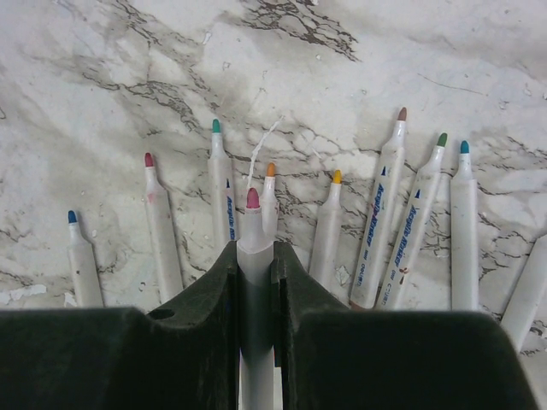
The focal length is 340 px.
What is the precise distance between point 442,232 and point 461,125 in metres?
0.058

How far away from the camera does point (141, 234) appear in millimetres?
189

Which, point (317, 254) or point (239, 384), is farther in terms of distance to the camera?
point (317, 254)

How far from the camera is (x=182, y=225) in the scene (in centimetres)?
18.7

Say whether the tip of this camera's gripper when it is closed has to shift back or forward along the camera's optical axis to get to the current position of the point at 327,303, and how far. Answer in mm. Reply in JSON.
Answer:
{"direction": "back", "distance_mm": 68}

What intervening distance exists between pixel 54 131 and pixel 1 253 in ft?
0.258

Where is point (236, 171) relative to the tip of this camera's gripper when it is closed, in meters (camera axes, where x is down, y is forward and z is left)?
(-0.037, 0.033, 0.014)

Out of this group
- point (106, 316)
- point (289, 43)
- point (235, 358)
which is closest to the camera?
point (106, 316)

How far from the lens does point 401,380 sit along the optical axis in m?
0.030

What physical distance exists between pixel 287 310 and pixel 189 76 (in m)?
0.145

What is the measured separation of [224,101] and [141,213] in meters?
0.077

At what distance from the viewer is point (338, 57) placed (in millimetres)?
173

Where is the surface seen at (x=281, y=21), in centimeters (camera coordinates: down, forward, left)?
(-9.5, 17.2, -0.3)

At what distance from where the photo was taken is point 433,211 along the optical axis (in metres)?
0.182

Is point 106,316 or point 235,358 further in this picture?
point 235,358

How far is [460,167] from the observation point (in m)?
0.173

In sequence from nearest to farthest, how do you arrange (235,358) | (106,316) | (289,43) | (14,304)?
(106,316)
(235,358)
(289,43)
(14,304)

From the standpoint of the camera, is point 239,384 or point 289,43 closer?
point 239,384

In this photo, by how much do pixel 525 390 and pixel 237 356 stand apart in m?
0.085

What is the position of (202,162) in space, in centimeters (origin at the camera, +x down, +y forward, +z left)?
(-2.4, 18.3, 4.0)

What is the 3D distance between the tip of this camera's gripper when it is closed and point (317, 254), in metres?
0.044

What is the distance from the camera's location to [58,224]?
0.189 metres

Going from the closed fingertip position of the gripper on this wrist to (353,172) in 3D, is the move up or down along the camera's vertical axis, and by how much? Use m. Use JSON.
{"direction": "up", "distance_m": 0.037}

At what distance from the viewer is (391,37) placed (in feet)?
0.562

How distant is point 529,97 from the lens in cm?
17.3

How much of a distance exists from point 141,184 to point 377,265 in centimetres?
13.5

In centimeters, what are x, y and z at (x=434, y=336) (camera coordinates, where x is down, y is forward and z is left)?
(1.3, 3.3, -1.6)
